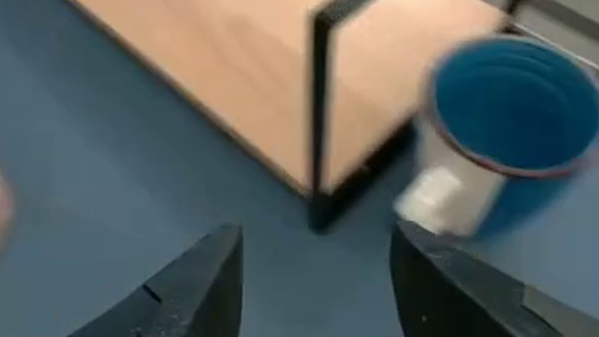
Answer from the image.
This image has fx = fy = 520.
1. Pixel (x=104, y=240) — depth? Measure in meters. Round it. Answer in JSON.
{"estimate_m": 0.30}
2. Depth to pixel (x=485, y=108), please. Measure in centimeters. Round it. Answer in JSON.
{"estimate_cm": 28}
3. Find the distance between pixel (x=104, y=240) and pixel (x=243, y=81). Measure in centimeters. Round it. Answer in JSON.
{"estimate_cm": 13}
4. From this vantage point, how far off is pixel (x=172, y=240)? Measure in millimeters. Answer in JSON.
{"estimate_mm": 303}
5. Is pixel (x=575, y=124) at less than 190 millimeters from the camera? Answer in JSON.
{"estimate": false}
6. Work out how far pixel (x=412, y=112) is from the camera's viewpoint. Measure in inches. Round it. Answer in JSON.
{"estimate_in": 13}
